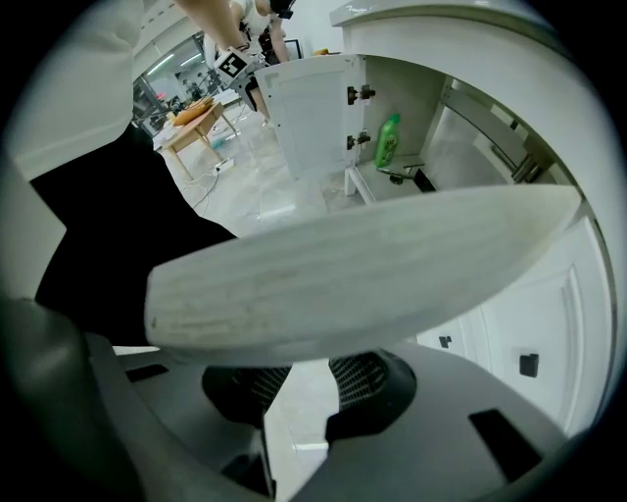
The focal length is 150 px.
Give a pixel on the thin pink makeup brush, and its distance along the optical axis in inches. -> not in this picture
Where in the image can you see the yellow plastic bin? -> yellow plastic bin not found
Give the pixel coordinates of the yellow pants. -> yellow pants not found
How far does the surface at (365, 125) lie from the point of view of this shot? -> about 17.4 inches
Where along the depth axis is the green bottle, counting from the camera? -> about 18.8 inches
